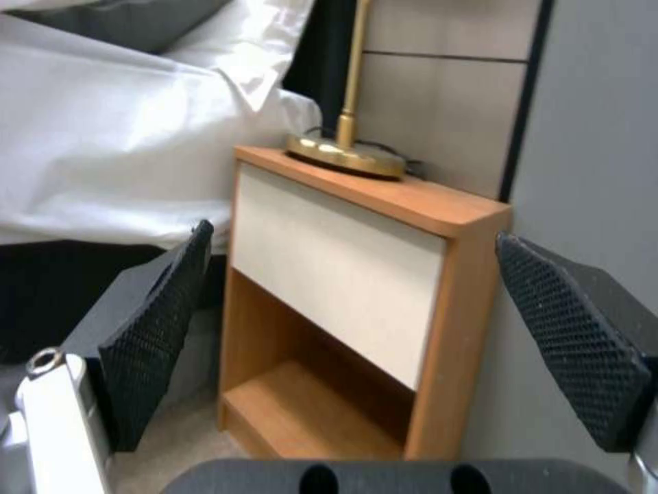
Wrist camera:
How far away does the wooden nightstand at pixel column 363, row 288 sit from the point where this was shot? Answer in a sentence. The wooden nightstand at pixel column 363, row 288 lies at roughly 44cm from the camera.
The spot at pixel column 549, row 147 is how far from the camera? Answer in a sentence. The distance from the camera to the spot at pixel column 549, row 147 is 56cm.
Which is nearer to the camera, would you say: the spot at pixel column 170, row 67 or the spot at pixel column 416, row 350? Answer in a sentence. Comparing the spot at pixel column 170, row 67 with the spot at pixel column 416, row 350, the nearer to the camera is the spot at pixel column 416, row 350.
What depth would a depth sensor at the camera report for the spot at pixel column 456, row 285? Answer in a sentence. The z-distance from the camera to the spot at pixel column 456, row 285 is 39cm.
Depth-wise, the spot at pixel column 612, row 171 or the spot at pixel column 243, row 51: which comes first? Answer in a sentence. Comparing how far the spot at pixel column 612, row 171 and the spot at pixel column 243, row 51 are from the camera, the nearer is the spot at pixel column 612, row 171.
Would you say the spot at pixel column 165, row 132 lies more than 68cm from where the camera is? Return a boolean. false
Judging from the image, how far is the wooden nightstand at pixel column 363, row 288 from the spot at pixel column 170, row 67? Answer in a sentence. The distance from the wooden nightstand at pixel column 363, row 288 to the spot at pixel column 170, row 67 is 39cm.
